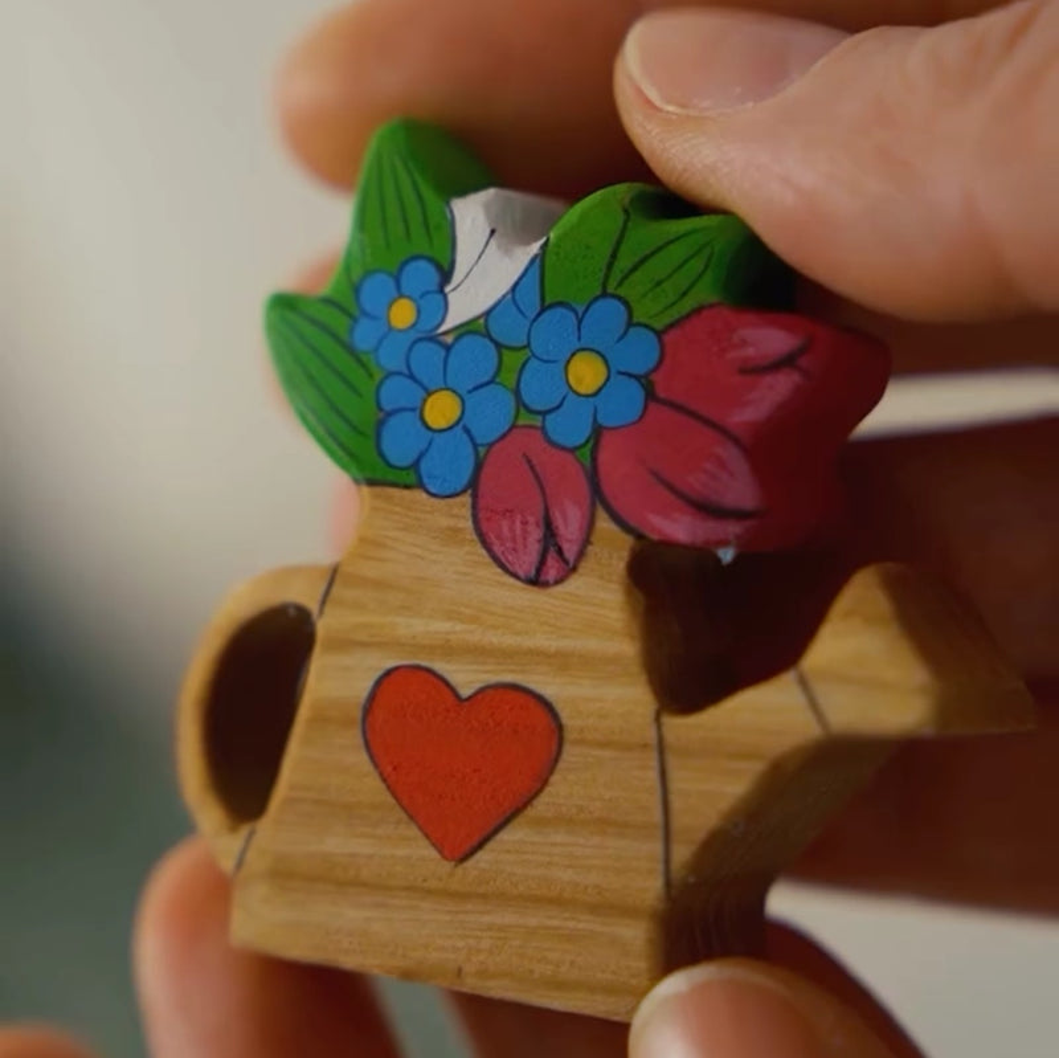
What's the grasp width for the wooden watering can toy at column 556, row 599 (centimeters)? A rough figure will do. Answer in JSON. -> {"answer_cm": 5}
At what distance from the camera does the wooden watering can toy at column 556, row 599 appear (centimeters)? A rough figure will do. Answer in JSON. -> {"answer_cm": 15}
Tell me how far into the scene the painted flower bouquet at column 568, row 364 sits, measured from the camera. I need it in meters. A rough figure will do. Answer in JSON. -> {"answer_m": 0.15}
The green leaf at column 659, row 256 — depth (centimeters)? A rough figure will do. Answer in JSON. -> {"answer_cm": 15}
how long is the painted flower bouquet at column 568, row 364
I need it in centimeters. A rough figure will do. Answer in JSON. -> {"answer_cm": 4}
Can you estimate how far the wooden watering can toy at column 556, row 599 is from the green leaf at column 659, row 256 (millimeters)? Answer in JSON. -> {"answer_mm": 23}
